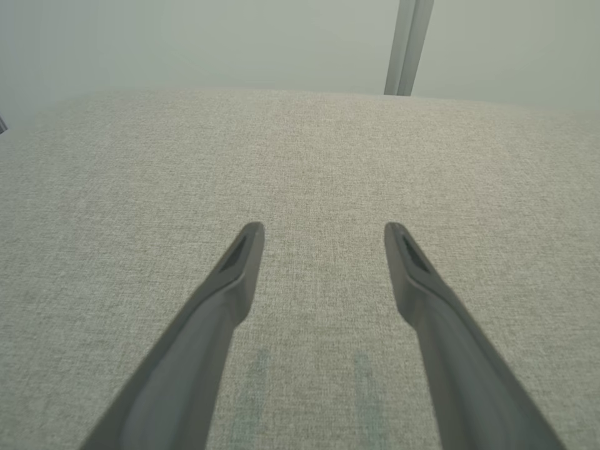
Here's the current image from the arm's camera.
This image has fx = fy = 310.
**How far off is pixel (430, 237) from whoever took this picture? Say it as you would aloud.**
nineteen centimetres

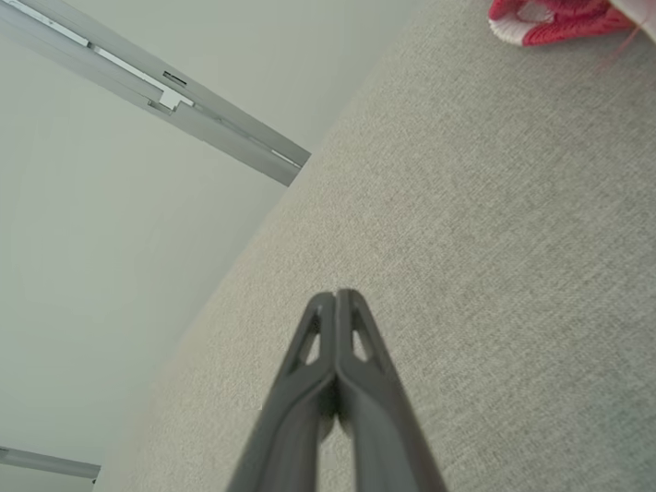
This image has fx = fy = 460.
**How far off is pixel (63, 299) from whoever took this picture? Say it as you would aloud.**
eighty-four centimetres

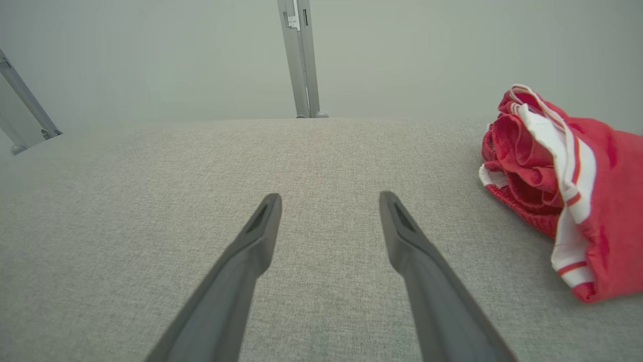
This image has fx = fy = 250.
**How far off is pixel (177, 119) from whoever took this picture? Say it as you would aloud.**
eighty-two centimetres

